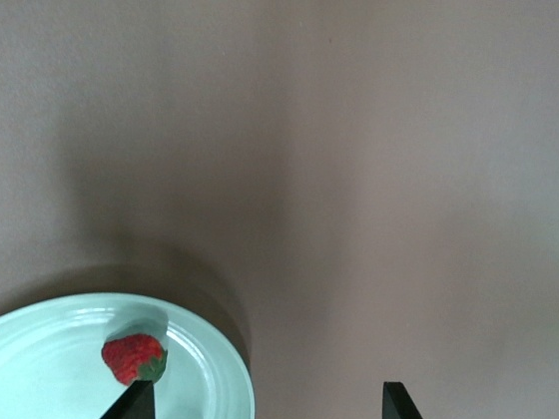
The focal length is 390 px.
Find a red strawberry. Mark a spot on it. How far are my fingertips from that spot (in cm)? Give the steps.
Where the fingertips would meet: at (270, 389), depth ~ 16.4 cm
Red strawberry: at (135, 356), depth ~ 23.0 cm
Forward = object depth - fingertip depth = 23.0 - 16.4 = 6.6 cm
Right of the fingertips ~ -8.5 cm
Down from the fingertips ~ 0.5 cm
Total distance = sqrt(forward**2 + right**2 + down**2) = sqrt(6.6**2 + (-8.5)**2 + 0.5**2) = 10.8 cm
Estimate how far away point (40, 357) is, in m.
0.228
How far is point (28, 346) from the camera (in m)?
0.221
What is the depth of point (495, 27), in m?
0.309
